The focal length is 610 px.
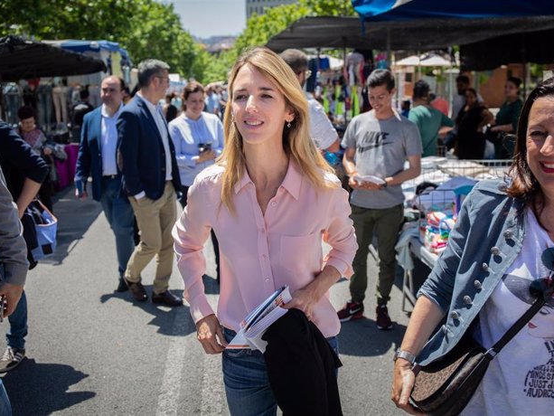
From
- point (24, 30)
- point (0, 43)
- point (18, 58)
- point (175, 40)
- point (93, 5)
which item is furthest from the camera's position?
point (175, 40)

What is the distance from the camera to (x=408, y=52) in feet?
52.6

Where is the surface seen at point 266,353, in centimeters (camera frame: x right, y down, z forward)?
(-4, 48, 201)

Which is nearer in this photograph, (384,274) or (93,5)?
(384,274)

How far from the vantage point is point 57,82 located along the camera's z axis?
2106 cm

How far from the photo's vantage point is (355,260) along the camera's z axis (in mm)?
5111

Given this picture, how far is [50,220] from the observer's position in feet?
14.7

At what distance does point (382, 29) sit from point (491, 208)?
284 inches

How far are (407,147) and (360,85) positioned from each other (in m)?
6.04

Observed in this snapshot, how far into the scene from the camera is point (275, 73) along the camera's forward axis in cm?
224

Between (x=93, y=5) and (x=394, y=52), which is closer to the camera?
(x=394, y=52)

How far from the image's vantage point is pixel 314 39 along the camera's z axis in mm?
11747

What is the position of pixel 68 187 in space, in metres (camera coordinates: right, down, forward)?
(-4.46, -0.43, 13.07)

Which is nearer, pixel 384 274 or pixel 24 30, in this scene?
pixel 384 274

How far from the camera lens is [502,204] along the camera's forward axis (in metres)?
2.03

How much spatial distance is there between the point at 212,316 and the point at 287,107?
0.85m

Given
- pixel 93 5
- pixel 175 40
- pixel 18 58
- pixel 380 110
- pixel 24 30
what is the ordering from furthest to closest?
pixel 175 40, pixel 93 5, pixel 24 30, pixel 18 58, pixel 380 110

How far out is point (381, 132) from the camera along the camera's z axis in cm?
495

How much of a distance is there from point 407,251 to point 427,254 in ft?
1.61

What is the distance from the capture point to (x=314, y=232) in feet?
7.53

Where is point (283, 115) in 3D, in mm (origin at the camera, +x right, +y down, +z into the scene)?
(24, -351, 2314)

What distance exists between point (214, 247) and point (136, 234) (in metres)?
1.13

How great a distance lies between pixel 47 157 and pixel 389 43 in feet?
18.3
